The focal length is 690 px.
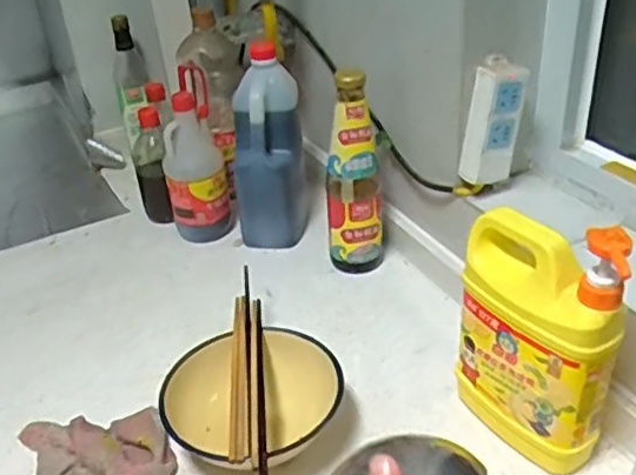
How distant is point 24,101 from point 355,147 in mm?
2044

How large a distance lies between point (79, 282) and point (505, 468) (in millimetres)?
638

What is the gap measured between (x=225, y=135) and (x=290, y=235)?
0.247 metres

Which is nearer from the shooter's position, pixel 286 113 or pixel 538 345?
pixel 538 345

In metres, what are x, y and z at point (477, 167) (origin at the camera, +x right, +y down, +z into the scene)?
(0.180, -0.079, 0.789)

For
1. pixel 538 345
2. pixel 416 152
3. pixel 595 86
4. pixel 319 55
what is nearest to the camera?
pixel 538 345

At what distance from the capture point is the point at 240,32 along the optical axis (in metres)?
1.353

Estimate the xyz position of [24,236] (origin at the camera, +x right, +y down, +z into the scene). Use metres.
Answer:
(-0.536, -0.001, 1.242)

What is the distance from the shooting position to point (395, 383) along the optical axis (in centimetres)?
77.6

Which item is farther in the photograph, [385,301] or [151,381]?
[385,301]

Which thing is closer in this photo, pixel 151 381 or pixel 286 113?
pixel 151 381

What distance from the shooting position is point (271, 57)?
3.370ft

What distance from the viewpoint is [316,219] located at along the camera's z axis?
3.547 feet

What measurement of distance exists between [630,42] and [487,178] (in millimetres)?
241

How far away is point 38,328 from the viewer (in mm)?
921

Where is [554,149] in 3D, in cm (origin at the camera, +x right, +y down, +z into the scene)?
(27.9, -10.4, 82.7)

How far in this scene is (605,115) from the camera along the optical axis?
845 mm

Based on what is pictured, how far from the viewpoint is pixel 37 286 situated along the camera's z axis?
3.346ft

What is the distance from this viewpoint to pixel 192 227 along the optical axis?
1061mm

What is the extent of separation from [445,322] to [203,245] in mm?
413

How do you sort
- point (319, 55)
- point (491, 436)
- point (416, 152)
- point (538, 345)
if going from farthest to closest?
point (319, 55)
point (416, 152)
point (491, 436)
point (538, 345)

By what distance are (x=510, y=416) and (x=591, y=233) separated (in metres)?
0.214

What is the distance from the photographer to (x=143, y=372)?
827mm
